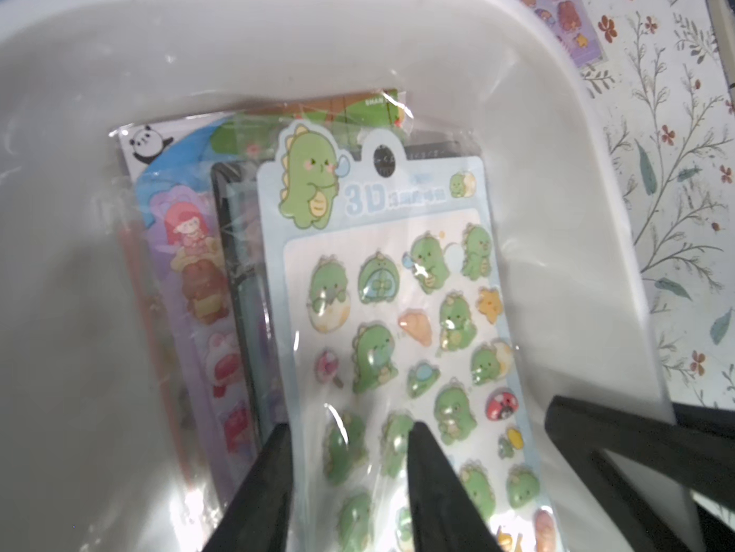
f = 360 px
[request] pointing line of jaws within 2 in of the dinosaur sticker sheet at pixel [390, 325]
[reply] yes
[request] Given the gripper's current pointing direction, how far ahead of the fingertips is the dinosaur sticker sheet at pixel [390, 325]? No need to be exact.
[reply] 2 cm
